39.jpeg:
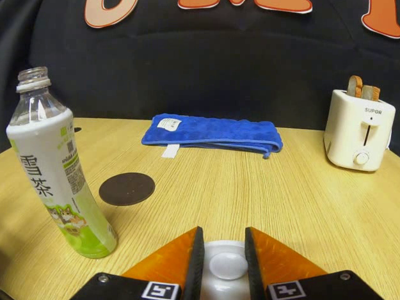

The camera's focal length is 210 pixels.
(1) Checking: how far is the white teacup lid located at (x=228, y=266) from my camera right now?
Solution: ~110 mm
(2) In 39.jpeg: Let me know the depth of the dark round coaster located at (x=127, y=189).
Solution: ~332 mm
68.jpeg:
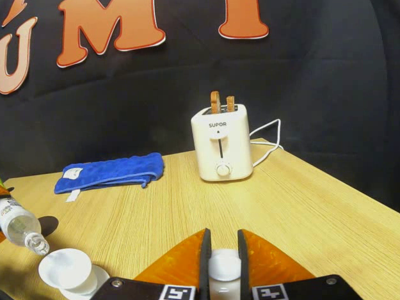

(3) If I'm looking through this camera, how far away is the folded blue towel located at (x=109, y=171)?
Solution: ~579 mm
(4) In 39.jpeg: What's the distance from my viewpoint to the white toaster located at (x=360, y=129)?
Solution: ~319 mm
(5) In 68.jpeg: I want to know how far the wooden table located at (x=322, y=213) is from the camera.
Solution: ~278 mm
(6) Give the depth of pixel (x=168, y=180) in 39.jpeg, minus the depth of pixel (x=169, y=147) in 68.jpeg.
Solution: -351 mm
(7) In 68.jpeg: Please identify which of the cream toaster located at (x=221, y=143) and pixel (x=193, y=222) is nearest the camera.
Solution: Pixel (x=193, y=222)
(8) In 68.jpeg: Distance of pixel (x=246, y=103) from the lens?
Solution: ~672 mm
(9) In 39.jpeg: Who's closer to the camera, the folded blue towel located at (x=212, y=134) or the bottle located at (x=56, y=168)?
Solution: The bottle
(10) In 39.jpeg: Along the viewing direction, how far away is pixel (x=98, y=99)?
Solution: ~684 mm
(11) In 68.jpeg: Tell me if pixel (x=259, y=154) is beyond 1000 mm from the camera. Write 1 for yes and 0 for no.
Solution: 0
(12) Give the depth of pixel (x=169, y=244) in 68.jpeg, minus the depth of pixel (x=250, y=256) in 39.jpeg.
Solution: 191 mm
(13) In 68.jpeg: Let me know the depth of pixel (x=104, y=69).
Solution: ~573 mm
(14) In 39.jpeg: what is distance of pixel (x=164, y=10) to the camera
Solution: ~491 mm
